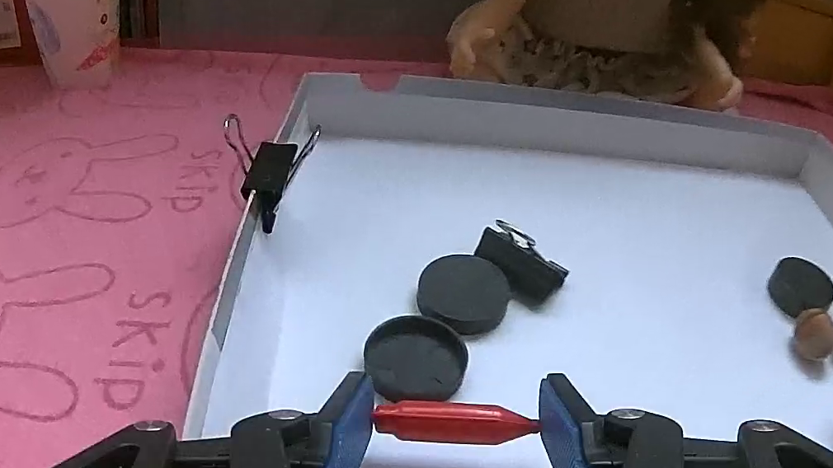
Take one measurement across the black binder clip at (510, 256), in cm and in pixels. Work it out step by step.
True size: about 3.7 cm
Edges: (483, 231), (554, 295)
Size in pixels = sqrt((554 - 483)^2 + (295 - 231)^2) = 96 px
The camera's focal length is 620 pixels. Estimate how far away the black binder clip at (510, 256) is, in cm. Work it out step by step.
Depth = focal length * true size / size in pixels = 620 * 3.7 / 96 = 23.9 cm
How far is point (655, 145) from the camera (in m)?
0.33
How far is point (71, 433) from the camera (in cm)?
16.1
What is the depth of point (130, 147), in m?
0.29
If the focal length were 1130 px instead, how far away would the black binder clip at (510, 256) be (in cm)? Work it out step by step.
Depth = focal length * true size / size in pixels = 1130 * 3.7 / 96 = 43.6 cm
